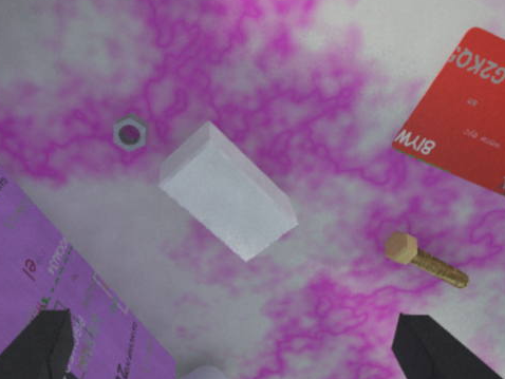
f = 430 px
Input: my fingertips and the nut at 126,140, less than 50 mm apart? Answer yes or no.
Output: No
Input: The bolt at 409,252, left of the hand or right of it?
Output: The bolt at 409,252? right.
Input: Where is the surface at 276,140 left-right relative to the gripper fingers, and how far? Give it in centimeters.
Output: 2.3 cm to the right, roughly.
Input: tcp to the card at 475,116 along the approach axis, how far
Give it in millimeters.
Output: Around 80 mm to go.
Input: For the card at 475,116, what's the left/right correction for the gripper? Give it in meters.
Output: Roughly 0.102 m to the right.
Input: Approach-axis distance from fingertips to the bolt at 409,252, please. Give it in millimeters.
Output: Around 70 mm forward.
